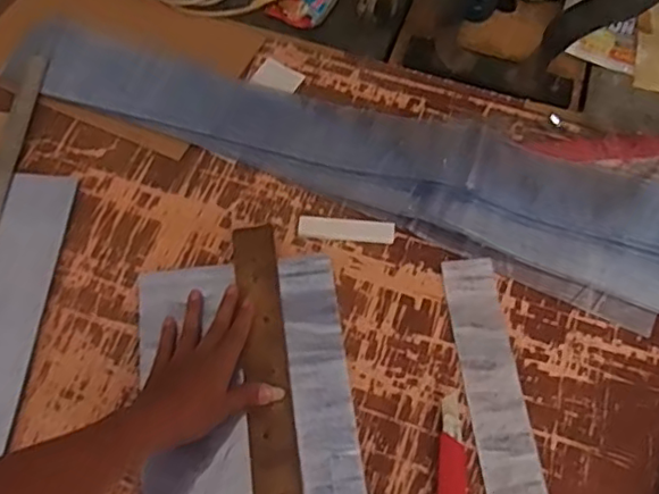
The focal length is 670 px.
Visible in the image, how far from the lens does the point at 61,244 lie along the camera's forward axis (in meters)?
0.783

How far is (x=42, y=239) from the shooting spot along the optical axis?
2.563 feet

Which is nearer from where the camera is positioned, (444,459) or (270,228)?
(444,459)

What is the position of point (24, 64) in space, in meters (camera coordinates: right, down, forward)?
(-0.402, -0.241, 0.901)

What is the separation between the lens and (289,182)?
834 millimetres

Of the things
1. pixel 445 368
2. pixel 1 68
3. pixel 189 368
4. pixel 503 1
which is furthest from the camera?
pixel 503 1

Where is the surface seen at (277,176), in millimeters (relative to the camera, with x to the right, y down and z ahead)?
(-65, -88, 839)

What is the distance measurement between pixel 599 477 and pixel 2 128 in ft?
2.645

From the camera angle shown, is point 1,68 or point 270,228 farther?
point 1,68

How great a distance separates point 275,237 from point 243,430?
0.226m

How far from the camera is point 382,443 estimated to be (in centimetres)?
68.3

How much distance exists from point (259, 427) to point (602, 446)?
14.10 inches

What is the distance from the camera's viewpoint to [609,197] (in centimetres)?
83.1

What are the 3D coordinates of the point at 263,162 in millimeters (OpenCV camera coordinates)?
(-84, -106, 846)

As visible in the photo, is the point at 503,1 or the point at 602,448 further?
the point at 503,1

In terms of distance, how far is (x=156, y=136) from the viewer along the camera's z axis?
34.13 inches

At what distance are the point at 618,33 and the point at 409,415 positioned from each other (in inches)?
28.04

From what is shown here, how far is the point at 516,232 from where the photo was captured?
79.4 cm

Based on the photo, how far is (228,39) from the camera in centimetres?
94.9

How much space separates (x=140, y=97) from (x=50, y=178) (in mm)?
165

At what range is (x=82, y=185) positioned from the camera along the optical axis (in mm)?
826

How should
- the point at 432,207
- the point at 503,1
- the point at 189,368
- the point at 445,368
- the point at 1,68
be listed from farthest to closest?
the point at 503,1 > the point at 1,68 > the point at 432,207 > the point at 445,368 > the point at 189,368

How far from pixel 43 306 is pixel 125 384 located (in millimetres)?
134
